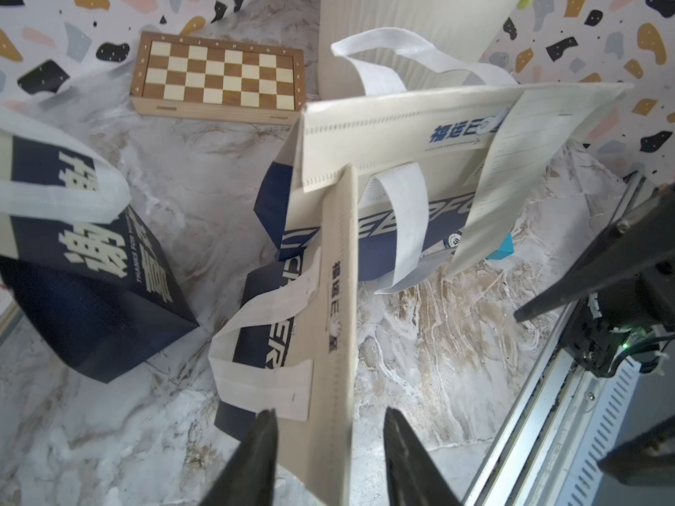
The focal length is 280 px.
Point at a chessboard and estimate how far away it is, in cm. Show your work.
Pixel: (198, 78)
Edge pixels: (215, 119), (222, 40)
Size in the image = √((222 - 215)² + (119 - 40)²) = 79 px
Actual size ≈ 12.3 cm
Distance from the camera = focal length × actual size / size in the image = 280 × 12.3 / 79 = 43.6 cm
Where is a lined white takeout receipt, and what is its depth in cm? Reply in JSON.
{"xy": [549, 111], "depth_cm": 15.3}
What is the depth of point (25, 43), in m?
0.357
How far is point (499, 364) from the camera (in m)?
0.381
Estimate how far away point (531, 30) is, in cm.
52.4
